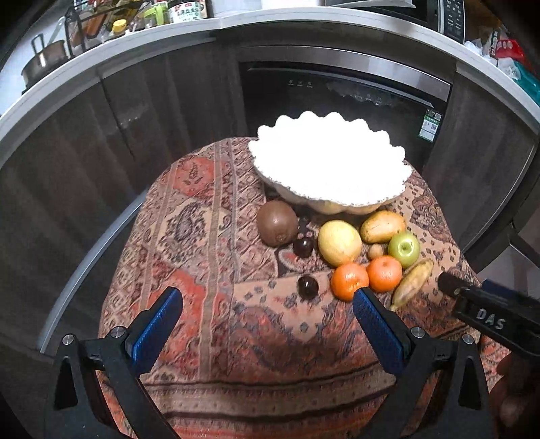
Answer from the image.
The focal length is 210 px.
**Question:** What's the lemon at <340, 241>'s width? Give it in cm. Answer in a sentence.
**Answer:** Width-wise, the lemon at <340, 241> comes in at 5.5 cm.

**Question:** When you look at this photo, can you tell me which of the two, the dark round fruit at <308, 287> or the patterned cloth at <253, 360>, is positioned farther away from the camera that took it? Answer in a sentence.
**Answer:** Looking at the dark round fruit at <308, 287> and the patterned cloth at <253, 360>, the one further back is the dark round fruit.

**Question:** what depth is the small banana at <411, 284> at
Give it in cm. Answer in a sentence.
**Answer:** The camera is separated from the small banana at <411, 284> by 21.1 cm.

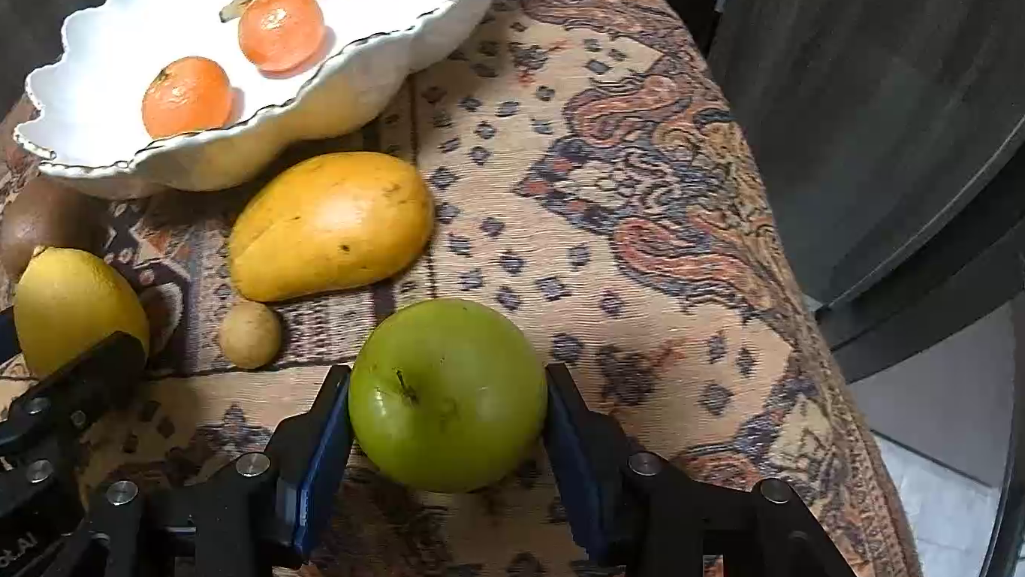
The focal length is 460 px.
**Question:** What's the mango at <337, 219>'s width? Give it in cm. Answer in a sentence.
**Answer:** Width-wise, the mango at <337, 219> comes in at 4.5 cm.

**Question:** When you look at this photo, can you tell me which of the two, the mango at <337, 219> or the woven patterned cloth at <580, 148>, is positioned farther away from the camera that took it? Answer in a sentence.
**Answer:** Looking at the mango at <337, 219> and the woven patterned cloth at <580, 148>, the one further back is the woven patterned cloth.

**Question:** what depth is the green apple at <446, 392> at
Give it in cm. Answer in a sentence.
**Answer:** The camera is separated from the green apple at <446, 392> by 9.2 cm.

